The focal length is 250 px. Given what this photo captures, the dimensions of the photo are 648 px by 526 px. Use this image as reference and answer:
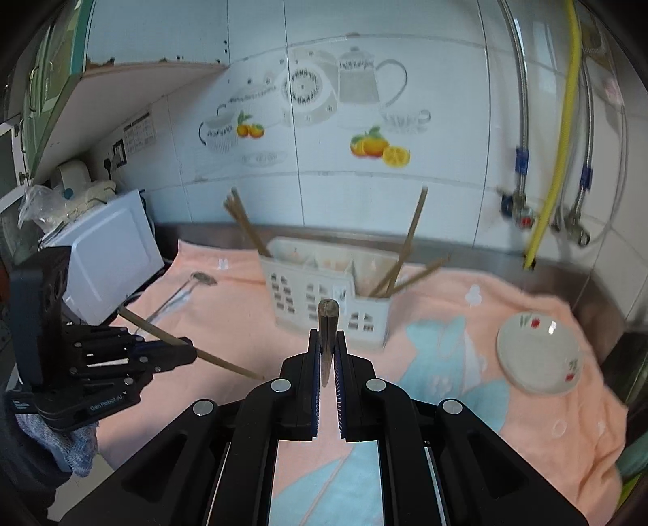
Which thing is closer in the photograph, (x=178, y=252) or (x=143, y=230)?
(x=143, y=230)

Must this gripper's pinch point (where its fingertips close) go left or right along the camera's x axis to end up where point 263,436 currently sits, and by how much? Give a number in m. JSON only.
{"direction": "left", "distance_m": 0.016}

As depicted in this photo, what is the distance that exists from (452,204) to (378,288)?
0.210 metres

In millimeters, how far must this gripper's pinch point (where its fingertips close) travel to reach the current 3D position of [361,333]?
238

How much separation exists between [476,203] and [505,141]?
0.405ft

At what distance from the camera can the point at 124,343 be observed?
15.6 centimetres

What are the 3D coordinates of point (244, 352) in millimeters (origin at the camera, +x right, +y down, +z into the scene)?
(-129, 127, 382)

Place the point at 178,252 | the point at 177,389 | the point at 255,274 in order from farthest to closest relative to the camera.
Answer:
the point at 178,252 → the point at 255,274 → the point at 177,389

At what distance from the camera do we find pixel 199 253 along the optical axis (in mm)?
588

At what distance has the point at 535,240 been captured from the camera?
0.323 m

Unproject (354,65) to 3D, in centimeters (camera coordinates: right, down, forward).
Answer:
(5.0, -33.1, 28.7)

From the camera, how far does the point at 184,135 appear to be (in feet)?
1.460

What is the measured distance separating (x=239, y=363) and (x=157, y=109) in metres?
0.629

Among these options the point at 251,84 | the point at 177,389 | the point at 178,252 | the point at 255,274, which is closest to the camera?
the point at 177,389

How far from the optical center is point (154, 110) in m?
0.418

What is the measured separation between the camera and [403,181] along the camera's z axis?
38.1cm

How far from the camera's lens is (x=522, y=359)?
296 millimetres

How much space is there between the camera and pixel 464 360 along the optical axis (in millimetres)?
333

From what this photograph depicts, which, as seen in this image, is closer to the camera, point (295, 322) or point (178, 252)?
point (295, 322)

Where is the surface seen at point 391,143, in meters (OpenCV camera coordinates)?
(0.110, -0.212, 0.350)

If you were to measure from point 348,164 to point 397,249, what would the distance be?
0.562 ft

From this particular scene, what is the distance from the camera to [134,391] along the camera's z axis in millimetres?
117

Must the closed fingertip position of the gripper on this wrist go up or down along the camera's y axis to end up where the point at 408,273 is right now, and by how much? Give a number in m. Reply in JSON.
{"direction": "up", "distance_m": 0.040}

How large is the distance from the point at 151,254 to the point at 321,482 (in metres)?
0.660

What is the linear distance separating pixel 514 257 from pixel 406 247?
25.4 cm

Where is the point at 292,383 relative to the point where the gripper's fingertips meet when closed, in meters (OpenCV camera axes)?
(-0.011, -0.001, -0.053)

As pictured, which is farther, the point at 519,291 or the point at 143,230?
the point at 143,230
